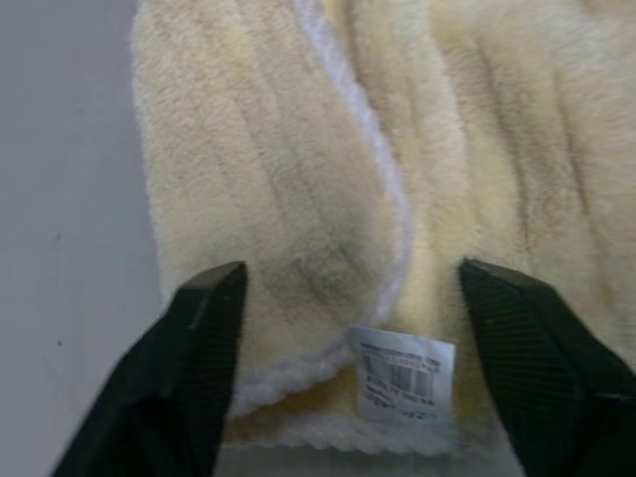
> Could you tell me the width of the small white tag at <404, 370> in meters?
about 0.022 m
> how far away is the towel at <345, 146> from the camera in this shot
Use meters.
about 0.099 m
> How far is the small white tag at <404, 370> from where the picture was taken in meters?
about 0.092 m
